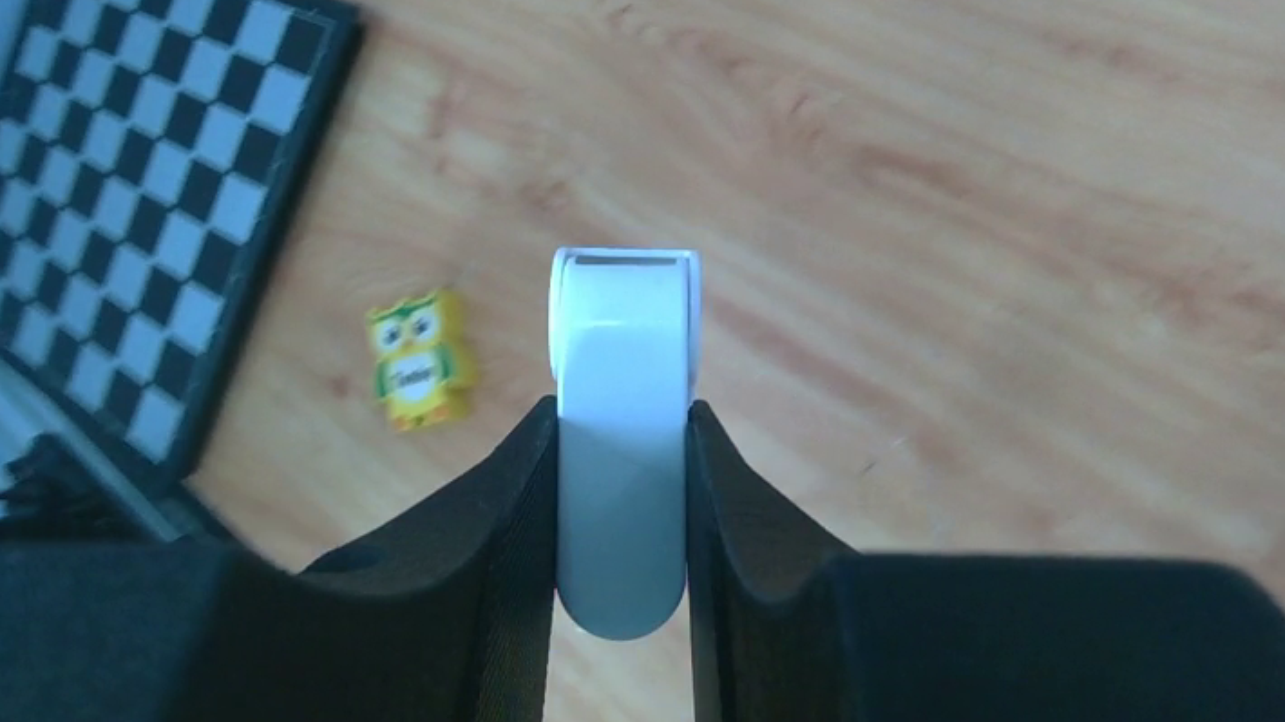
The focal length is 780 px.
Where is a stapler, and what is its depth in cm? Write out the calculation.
Position in the image: (623, 335)
Opposite edges: (625, 248), (625, 639)
Size in the image = 639 - 248 = 391 px
Real size ≈ 6.6 cm
Distance from the camera = focal length · real size / size in the image = 780 · 6.6 / 391 = 13.2 cm
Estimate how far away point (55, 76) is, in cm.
55.3
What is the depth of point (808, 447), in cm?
35.1
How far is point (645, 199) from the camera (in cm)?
39.4
